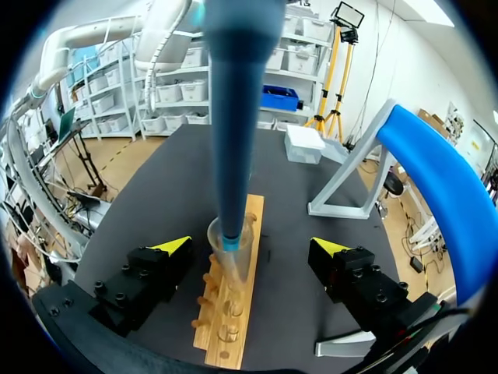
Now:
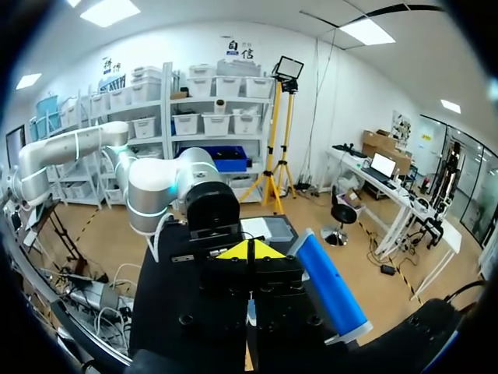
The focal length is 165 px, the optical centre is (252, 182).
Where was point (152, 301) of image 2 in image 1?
[135, 200]
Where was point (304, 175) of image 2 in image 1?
[354, 136]
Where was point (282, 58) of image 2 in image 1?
[342, 3]
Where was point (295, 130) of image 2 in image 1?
[351, 85]
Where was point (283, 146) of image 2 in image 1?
[338, 95]
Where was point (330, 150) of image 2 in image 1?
hidden
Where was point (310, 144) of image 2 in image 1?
[365, 104]
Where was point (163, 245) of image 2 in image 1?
[181, 142]
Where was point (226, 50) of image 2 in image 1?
out of view
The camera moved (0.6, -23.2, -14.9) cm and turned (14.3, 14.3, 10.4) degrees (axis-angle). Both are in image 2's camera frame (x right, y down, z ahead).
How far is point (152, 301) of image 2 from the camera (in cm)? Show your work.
Match in image 1: (135, 200)
Lens distortion: too large to triangulate
Depth by eye ~ 36.6 cm
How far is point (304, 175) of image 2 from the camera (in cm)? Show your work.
Match in image 1: (354, 136)
Lens distortion: too large to triangulate
Depth by eye ~ 274.5 cm
